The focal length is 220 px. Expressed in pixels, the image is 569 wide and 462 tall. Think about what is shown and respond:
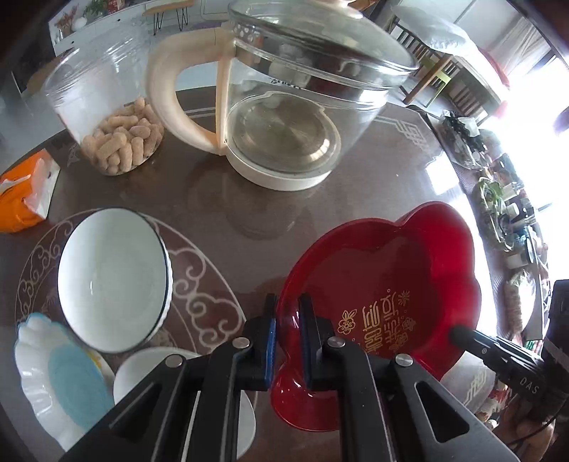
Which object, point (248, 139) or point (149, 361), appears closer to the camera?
point (149, 361)

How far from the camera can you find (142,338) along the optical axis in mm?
115

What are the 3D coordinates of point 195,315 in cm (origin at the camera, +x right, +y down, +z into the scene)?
(-8.4, 6.5, 18.0)

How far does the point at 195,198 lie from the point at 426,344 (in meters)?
0.269

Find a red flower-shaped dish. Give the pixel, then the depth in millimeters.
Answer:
(384, 284), 158 millimeters

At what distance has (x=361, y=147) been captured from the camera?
291 mm

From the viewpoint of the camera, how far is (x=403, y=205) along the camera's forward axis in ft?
0.921

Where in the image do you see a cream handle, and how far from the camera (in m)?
(168, 89), 0.117 m

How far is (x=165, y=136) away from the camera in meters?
0.218

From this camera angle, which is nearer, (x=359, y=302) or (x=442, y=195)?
(x=359, y=302)

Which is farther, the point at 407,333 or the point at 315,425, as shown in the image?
the point at 407,333

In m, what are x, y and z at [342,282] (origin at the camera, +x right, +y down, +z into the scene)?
(0.040, 0.028, 0.157)

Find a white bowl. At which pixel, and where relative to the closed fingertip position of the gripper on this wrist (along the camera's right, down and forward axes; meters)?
(113,280), offset (-0.147, -0.004, 0.010)

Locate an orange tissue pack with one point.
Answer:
(25, 192)

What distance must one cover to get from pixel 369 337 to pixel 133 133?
11.67 inches

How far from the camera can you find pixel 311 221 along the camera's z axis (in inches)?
9.26

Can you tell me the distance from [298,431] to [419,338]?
155mm

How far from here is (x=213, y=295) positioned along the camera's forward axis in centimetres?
19.0

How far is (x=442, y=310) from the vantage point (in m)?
0.159

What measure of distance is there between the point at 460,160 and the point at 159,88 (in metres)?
0.760

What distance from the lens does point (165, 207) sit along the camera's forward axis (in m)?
0.198
